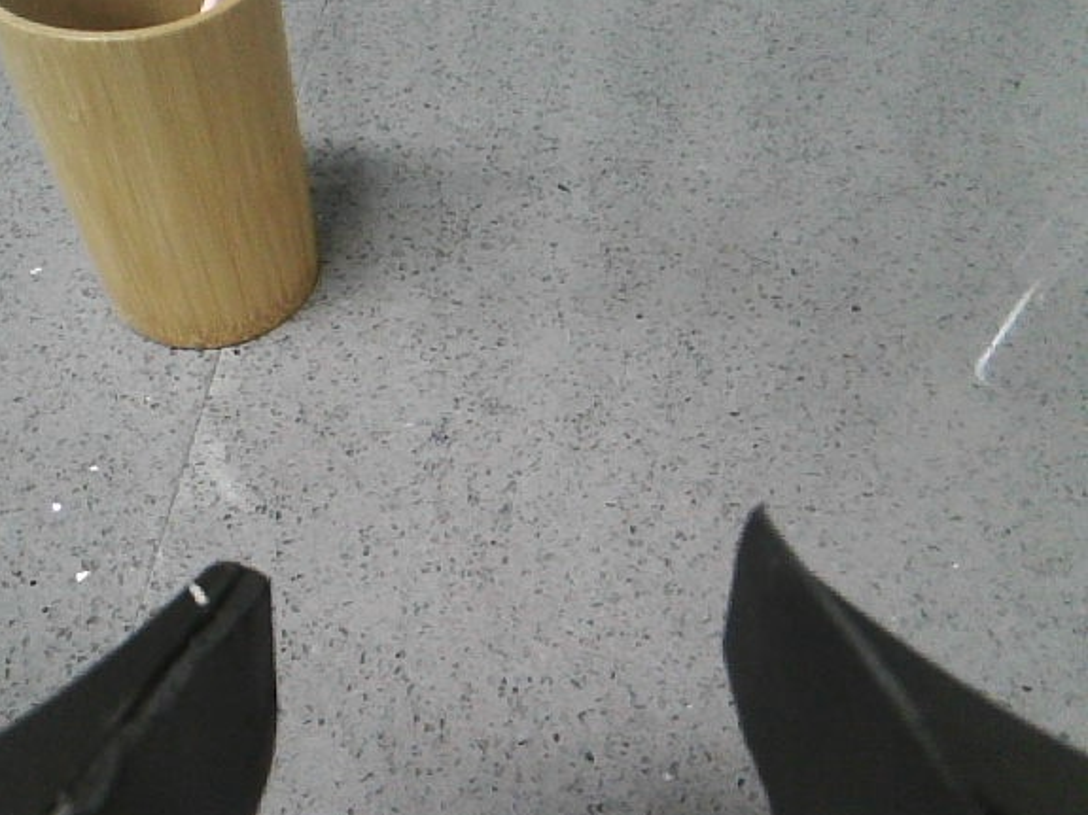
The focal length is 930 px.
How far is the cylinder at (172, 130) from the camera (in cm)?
27.1
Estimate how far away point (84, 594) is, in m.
0.286
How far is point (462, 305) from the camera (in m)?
0.357
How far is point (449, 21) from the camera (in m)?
0.467
